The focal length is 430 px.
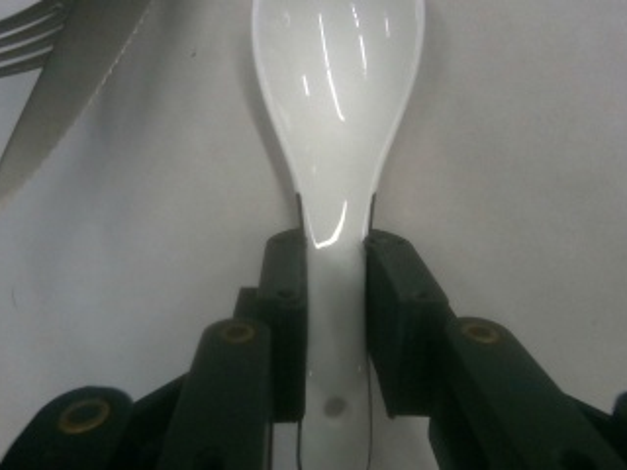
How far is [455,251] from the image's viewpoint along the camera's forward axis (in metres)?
0.115

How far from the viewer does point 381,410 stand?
9.3 centimetres

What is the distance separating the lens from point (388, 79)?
0.330 ft

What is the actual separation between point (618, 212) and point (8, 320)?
0.168m

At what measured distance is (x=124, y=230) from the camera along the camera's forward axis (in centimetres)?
11.6

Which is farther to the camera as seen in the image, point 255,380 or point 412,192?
point 412,192

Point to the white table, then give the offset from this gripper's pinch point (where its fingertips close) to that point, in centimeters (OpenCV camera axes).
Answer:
[547, 196], offset (5.9, -1.9, 0.4)

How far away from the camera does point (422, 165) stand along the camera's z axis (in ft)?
0.386

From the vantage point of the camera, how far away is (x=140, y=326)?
11.3 cm

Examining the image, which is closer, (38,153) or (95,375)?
(38,153)

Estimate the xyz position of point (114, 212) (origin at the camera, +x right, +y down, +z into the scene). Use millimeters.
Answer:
(-56, -6, 117)

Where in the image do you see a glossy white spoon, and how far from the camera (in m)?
[337,108], 0.099 m

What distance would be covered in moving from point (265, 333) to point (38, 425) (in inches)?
1.26

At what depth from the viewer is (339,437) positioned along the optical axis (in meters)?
0.093

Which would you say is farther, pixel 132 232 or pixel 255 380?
pixel 132 232

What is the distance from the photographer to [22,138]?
91 millimetres

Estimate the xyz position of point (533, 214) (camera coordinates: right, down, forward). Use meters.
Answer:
(0.059, -0.006, 0.116)

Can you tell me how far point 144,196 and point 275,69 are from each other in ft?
0.167
